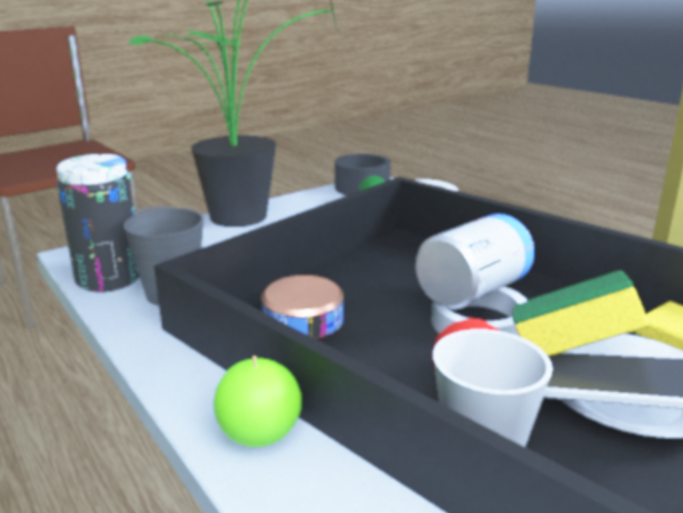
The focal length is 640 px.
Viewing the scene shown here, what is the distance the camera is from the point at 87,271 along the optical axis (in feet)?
2.388

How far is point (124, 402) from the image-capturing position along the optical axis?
5.349 ft

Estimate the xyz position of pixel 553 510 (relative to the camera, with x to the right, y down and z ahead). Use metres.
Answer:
(0.123, 0.148, 0.388)

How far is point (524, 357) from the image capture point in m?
0.498

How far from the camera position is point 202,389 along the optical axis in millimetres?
577

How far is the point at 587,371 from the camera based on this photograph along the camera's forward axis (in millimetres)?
531

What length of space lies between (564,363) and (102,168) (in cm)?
50.7

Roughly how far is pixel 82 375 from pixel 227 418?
1418 millimetres

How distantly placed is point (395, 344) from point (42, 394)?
1.344 meters

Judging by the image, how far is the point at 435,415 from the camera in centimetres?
43.1

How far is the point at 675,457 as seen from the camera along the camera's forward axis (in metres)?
0.504

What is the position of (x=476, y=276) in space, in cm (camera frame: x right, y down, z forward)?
(12.5, 1.9, 61.5)

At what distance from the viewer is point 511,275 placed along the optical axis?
663 mm

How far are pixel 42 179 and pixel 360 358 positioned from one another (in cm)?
154.3
